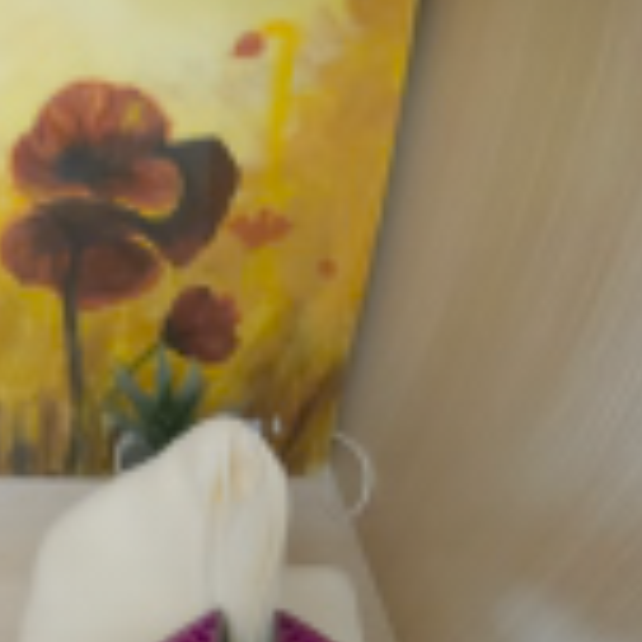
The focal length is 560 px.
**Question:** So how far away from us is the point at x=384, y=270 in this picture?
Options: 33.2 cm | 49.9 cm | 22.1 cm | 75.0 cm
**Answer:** 33.2 cm

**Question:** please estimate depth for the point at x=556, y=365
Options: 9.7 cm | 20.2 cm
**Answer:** 20.2 cm

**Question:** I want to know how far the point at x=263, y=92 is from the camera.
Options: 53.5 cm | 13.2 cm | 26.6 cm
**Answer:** 26.6 cm

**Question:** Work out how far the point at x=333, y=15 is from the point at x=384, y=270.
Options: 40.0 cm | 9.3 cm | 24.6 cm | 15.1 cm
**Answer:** 15.1 cm

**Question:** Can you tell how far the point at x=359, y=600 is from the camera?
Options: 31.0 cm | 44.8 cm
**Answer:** 31.0 cm

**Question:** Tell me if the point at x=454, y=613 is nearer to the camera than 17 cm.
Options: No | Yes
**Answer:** No

